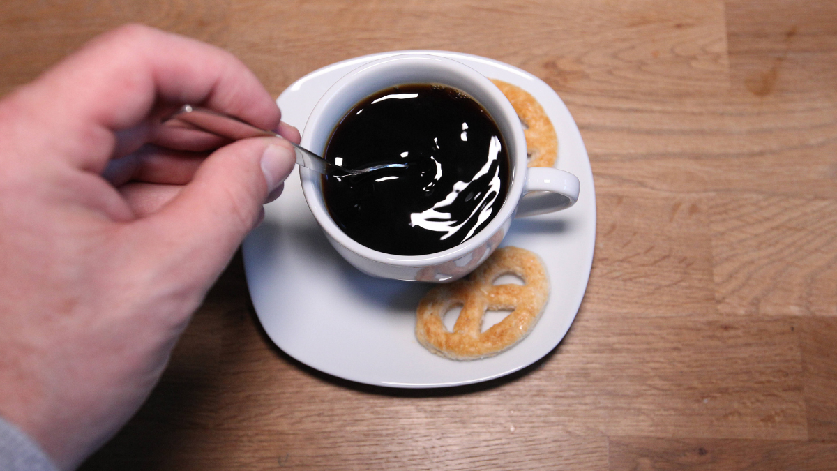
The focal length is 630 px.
- how far is the pretzel cookie at (483,301) from the white ceramic cup at (508,121) in real life
Use a full sentence.
- The 3D distance between the white ceramic cup at (508,121) and the pretzel cookie at (483,301) comes to 79 mm.
- how far is the metal spoon at (250,130) from the white saucer at (384,309) in real life
Use a full sentence.
- The 3D distance between the white saucer at (384,309) and the metal spoon at (250,130) comes to 95 mm.
- how far is the spot at (220,73) from the spot at (130,370) in real life
Use a full sentence.
- The 3D distance between the spot at (130,370) and the spot at (220,73) comes to 103 mm.
- how far is the spot at (310,398) from the spot at (602,174) in real life
Use a full sentence.
- The 3D distance between the spot at (602,174) and the spot at (310,398) comes to 172 mm.
- Next: the metal spoon or the pretzel cookie at (483,301), which is closer to the camera? Use a full sentence.
- Looking at the metal spoon and the pretzel cookie at (483,301), the camera sits closer to the metal spoon.
- Of the two, the white saucer at (384,309) and the white ceramic cup at (508,121), which one is farther back? Use a full sentence.
- Given the white saucer at (384,309) and the white ceramic cup at (508,121), the farther one from the lens is the white saucer.
- Say which is nearer to the lens: the spot at (310,398) or the spot at (220,73). Use a full sentence.
- From the camera's viewpoint, the closer of the spot at (310,398) and the spot at (220,73) is the spot at (220,73).
- What's the range from the camera to the spot at (130,370)? Use a full sentence.
- The camera is separated from the spot at (130,370) by 190 mm.
